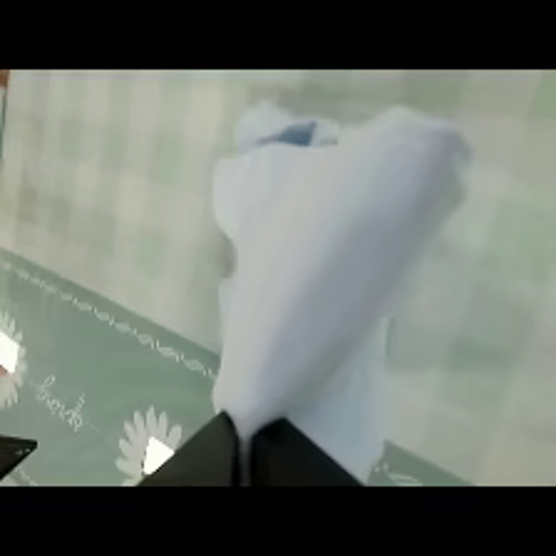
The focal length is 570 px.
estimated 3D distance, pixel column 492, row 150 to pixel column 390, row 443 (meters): 0.19
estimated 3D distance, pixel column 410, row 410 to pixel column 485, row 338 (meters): 0.07
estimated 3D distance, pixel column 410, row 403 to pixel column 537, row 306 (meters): 0.10
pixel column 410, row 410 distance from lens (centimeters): 36
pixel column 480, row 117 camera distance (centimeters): 31
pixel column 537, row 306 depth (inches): 12
